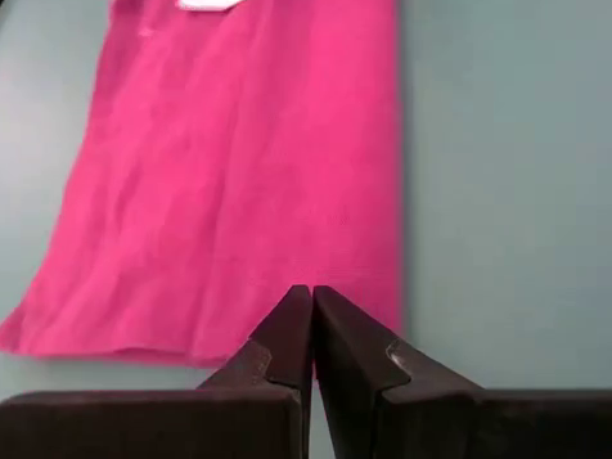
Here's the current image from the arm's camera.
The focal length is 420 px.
- camera proximity the spot at pixel column 224, row 342 vs the spot at pixel column 50, row 292: The spot at pixel column 224, row 342.
- the spot at pixel column 28, row 305 z distance from camera: 19.2 cm.
- further back: the spot at pixel column 410, row 190 or the spot at pixel column 219, row 127: The spot at pixel column 219, row 127.
- the spot at pixel column 112, row 244 camera distance: 18.4 cm.
- est. distance the spot at pixel column 52, row 349 to the spot at pixel column 28, row 305: 3.5 cm.
- viewer distance to the spot at pixel column 52, row 349: 17.2 cm.
- direct distance the spot at pixel column 410, row 190–the spot at pixel column 224, row 342: 8.3 cm.
- real distance the spot at pixel column 219, row 127 to the spot at pixel column 50, row 292: 11.3 cm.
